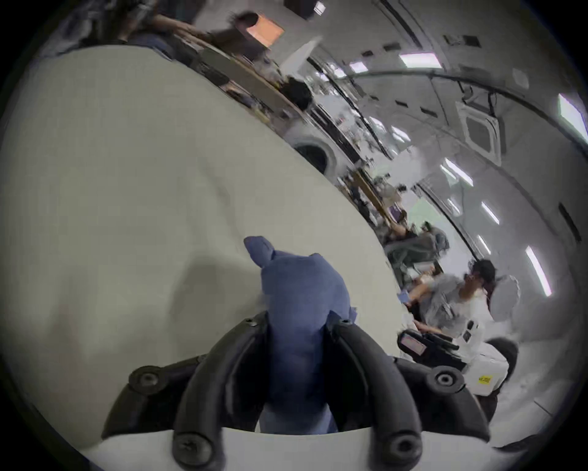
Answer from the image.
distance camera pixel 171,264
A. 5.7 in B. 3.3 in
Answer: A. 5.7 in
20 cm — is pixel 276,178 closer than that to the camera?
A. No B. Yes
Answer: A. No
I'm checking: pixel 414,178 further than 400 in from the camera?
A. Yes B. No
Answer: B. No
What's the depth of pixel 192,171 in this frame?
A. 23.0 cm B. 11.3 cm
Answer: A. 23.0 cm
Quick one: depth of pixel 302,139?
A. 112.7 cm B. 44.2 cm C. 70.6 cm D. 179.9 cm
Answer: A. 112.7 cm
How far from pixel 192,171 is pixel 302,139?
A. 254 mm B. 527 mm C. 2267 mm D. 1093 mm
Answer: D. 1093 mm
